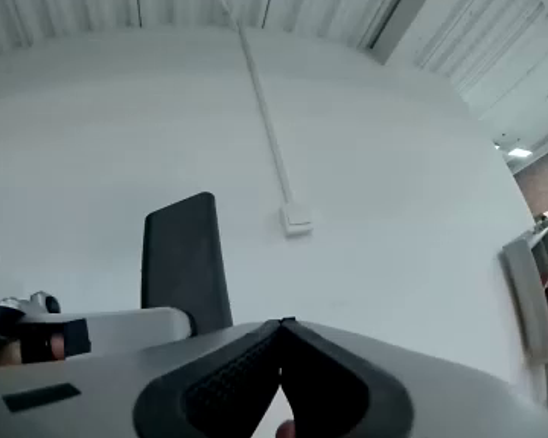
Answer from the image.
[request] How far off is the nozzle at (184, 260) from whoever took this picture? I need it in cm. Use a full sentence.
[reply] The distance between the lens and the nozzle at (184, 260) is 16.9 cm.
[request] Is the spot at (312, 155) out past 50 cm from the camera? (yes/no)
[reply] yes
[request] If you measured from the camera, how much farther would the spot at (404, 23) be than the spot at (452, 288)? I need it in cm. Use a full sentence.
[reply] Compared with the spot at (452, 288), the spot at (404, 23) is farther from the lens by 32.5 cm.
[request] Range to the spot at (276, 174)? I need it in cm. Use a full sentence.
[reply] Judging by eye, the spot at (276, 174) is 75.6 cm from the camera.
